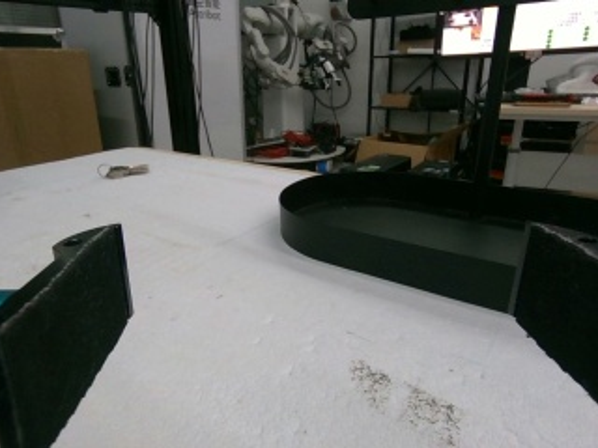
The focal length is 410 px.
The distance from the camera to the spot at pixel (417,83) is 121.9 in.
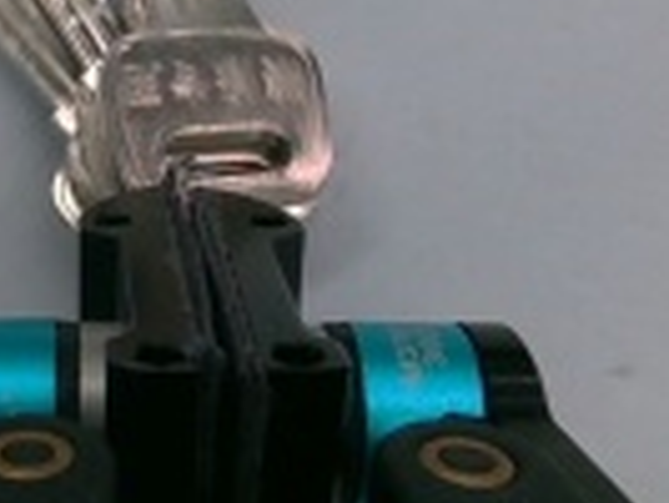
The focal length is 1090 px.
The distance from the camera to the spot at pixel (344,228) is 5.0 in.
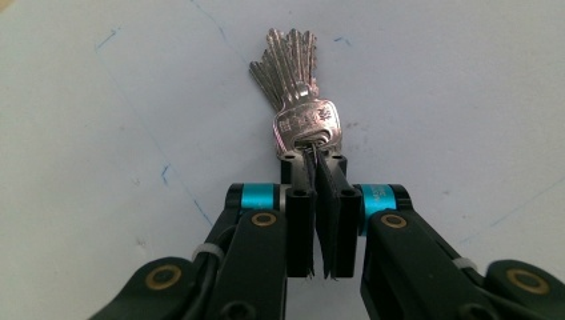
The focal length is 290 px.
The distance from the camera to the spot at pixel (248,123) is 4.7 in.
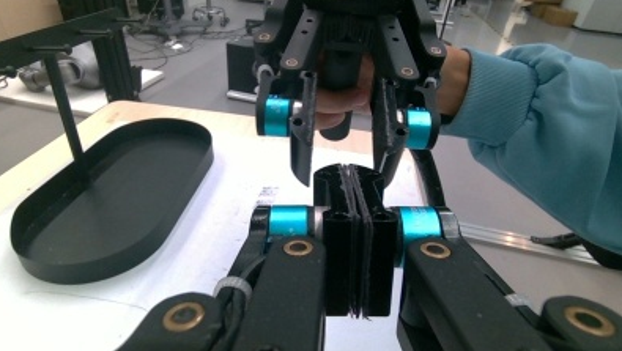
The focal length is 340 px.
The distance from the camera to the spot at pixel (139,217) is 15.8 in.
